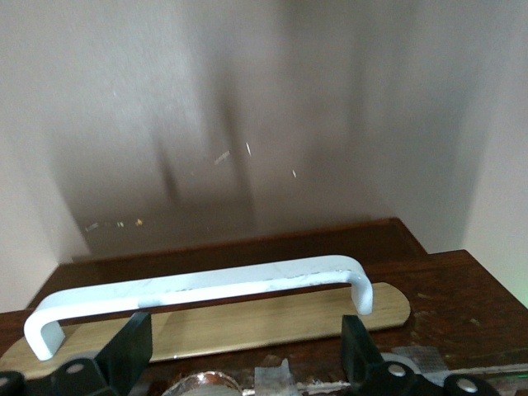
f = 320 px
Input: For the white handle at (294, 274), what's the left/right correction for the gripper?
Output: Right: 2.6 cm.
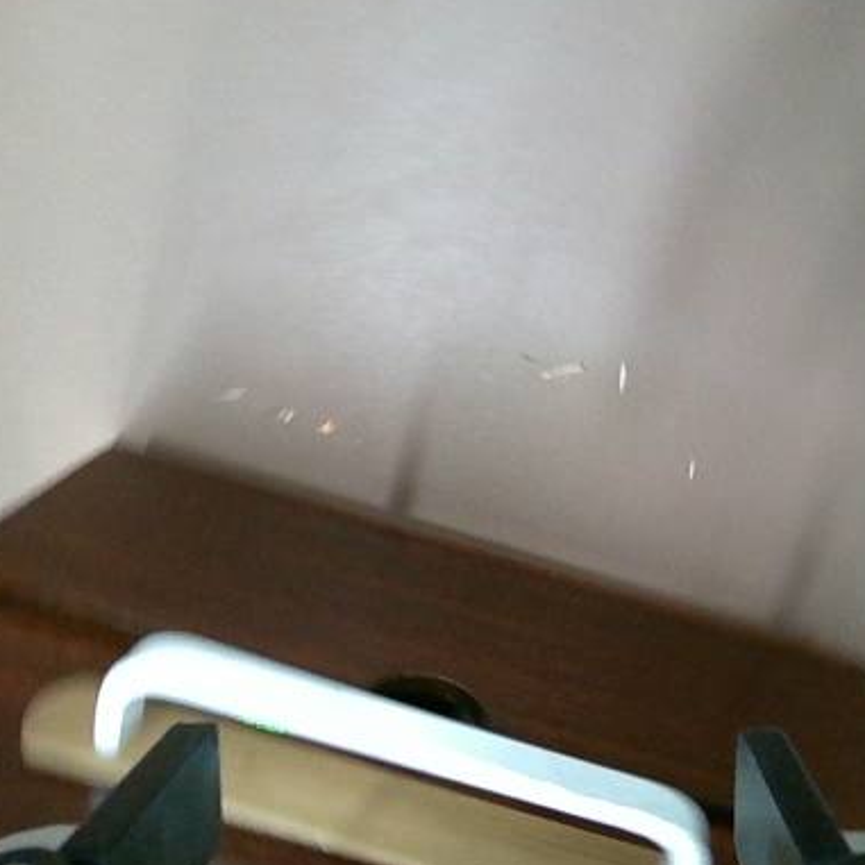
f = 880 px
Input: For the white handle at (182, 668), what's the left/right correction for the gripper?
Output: Left: 8.0 cm.
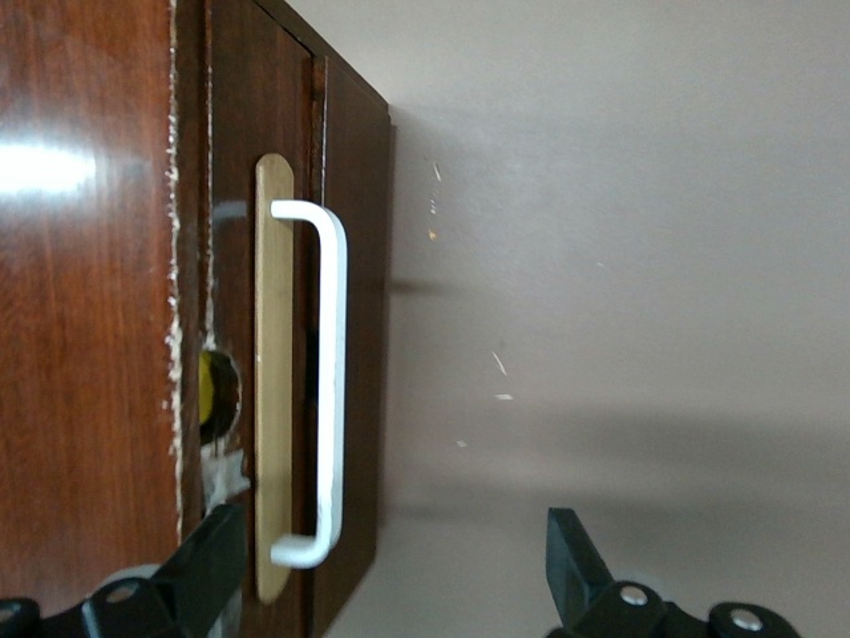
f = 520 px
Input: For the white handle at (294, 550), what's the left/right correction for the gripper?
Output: Left: 5.1 cm.
